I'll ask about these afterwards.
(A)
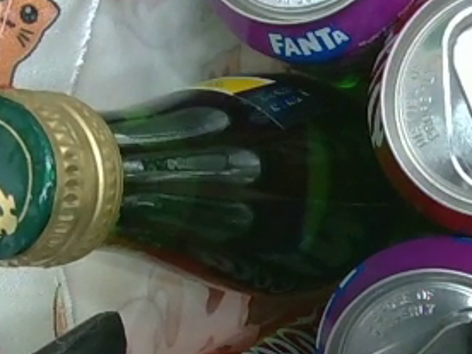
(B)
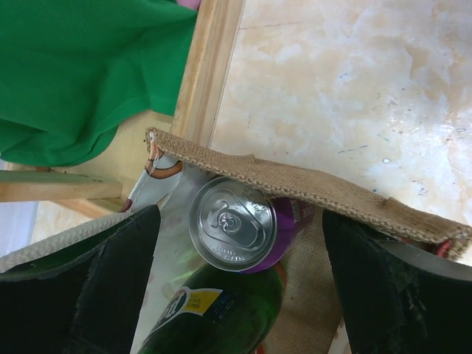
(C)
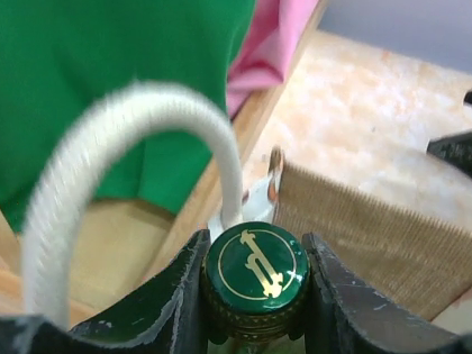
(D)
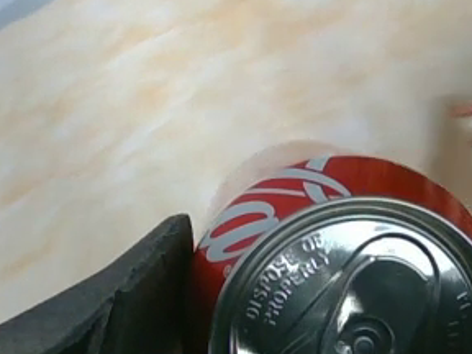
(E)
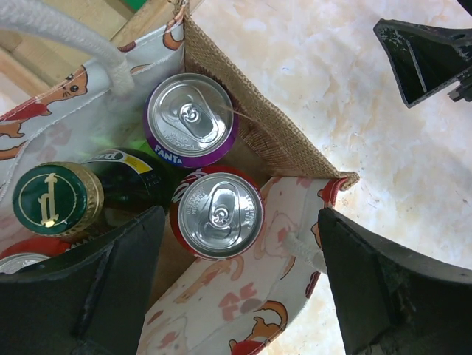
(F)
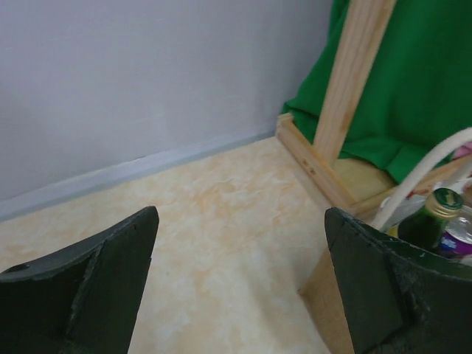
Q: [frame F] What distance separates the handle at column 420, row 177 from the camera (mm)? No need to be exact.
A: 233
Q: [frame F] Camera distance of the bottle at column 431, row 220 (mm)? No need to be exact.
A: 274
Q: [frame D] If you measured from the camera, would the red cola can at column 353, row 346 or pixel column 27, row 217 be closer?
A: red cola can at column 353, row 346
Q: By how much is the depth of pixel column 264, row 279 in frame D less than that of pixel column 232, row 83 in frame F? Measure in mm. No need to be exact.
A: 390
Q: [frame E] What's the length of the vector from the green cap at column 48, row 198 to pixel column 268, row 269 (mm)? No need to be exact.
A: 143
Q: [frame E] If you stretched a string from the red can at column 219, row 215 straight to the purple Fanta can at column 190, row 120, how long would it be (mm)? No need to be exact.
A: 63
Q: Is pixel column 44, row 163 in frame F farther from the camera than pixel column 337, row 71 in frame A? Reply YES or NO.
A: YES
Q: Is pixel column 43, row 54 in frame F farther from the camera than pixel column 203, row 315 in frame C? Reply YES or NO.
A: YES
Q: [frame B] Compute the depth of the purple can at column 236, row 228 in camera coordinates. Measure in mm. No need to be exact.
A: 160
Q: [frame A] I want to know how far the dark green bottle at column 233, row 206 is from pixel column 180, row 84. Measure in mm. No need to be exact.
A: 79
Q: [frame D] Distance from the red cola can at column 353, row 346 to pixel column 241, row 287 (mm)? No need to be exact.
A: 22
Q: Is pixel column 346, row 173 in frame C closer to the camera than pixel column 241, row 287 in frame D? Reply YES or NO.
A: NO
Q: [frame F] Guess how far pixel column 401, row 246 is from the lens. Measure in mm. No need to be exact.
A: 93
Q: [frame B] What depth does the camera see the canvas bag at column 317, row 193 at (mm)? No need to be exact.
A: 115
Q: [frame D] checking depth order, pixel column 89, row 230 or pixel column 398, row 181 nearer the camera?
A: pixel column 398, row 181
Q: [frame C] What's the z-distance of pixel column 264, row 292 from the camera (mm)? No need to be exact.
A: 93
